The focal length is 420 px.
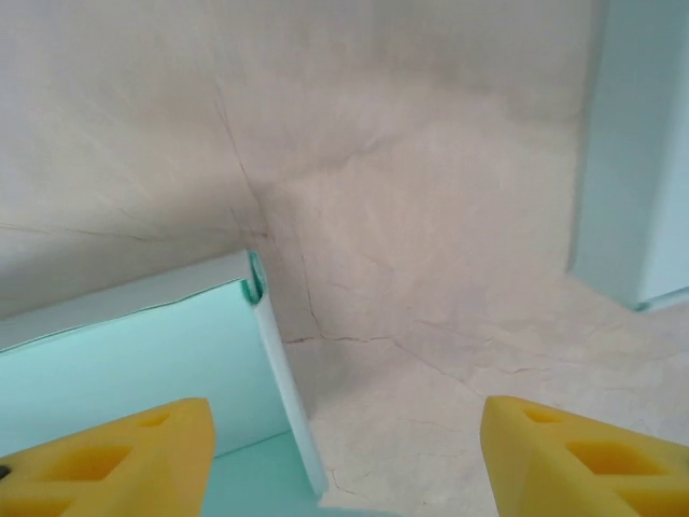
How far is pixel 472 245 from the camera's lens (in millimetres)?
203

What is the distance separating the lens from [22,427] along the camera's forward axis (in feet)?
0.555

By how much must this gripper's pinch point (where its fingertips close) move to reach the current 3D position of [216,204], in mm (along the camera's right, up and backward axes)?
(-48, 56, -67)

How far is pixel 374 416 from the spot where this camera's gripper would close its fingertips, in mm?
143

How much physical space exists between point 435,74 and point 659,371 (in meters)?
0.271

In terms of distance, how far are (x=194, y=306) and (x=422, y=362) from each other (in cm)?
12.0

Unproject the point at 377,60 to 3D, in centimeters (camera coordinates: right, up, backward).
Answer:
(1.4, 7.4, -15.8)

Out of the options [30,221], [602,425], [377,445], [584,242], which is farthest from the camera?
[377,445]

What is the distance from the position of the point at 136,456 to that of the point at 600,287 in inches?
8.61

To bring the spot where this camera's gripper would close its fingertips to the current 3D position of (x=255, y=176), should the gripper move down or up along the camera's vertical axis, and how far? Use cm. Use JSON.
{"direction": "up", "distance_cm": 6.7}

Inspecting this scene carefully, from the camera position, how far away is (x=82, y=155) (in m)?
0.140

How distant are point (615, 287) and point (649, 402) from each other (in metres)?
0.165

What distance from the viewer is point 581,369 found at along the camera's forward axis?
0.266 meters

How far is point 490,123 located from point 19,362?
21.2 centimetres

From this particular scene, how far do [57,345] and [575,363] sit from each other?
276 mm

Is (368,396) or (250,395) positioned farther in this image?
(368,396)

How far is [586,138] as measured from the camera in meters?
0.198

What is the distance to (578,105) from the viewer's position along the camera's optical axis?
0.191m

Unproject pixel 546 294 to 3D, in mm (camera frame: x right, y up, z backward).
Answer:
(113, -19, -231)

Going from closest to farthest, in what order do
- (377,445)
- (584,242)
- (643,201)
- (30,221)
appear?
(30,221) < (643,201) < (584,242) < (377,445)

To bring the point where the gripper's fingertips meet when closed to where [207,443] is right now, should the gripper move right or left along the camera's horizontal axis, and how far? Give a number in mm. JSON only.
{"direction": "left", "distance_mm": 30}

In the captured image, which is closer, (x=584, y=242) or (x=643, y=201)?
(x=643, y=201)

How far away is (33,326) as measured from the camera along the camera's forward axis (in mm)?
146

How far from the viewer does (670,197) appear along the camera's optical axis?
17.2cm

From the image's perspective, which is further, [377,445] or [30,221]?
[377,445]

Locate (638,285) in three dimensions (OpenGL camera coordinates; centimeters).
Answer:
(13.6, -1.2, -19.0)

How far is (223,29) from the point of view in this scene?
13.9 centimetres
